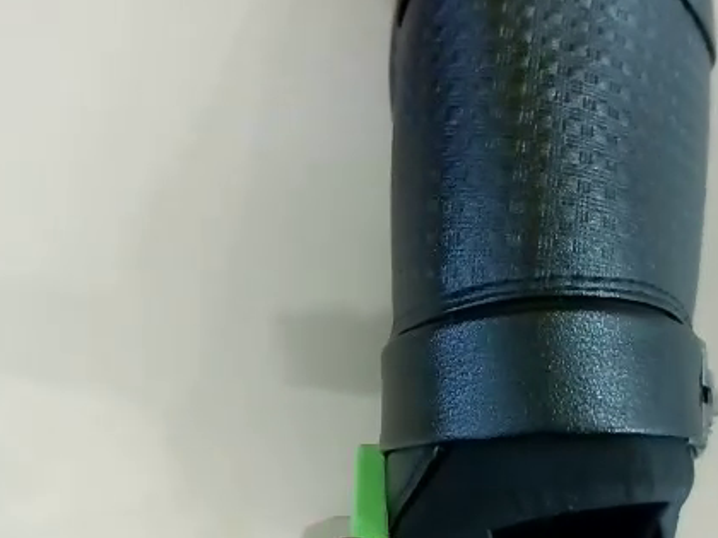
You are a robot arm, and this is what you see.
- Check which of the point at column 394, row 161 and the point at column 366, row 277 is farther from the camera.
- the point at column 366, row 277
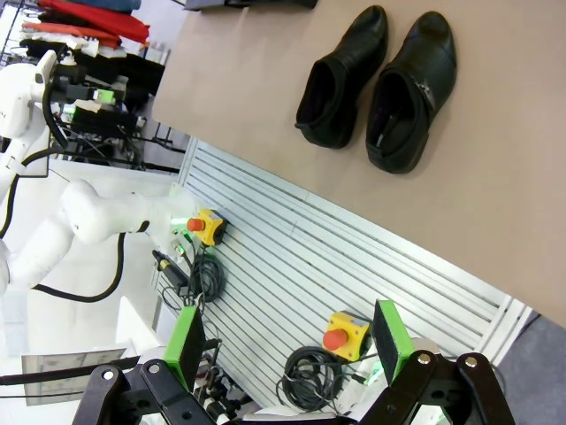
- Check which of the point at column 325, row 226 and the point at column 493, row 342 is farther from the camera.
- the point at column 325, row 226
